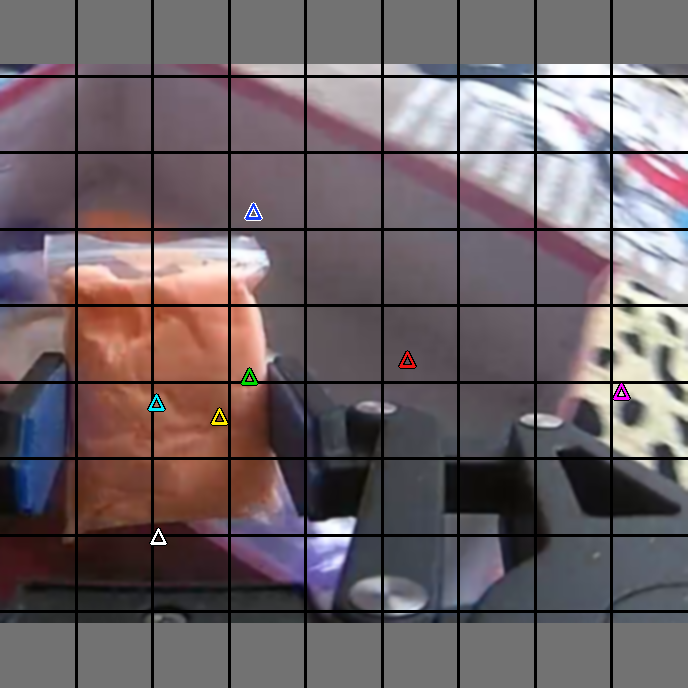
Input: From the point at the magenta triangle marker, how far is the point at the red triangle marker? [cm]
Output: 13.7
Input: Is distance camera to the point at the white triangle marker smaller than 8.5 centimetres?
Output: No
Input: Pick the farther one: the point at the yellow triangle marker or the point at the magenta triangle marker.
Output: point at the magenta triangle marker
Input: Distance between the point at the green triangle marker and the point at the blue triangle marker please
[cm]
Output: 26.7
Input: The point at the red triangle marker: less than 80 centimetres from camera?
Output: Yes
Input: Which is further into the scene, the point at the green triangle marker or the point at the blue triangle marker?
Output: point at the blue triangle marker
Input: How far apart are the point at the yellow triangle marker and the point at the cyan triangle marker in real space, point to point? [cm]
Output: 1.1
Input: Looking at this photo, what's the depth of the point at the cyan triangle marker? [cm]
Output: 13.0
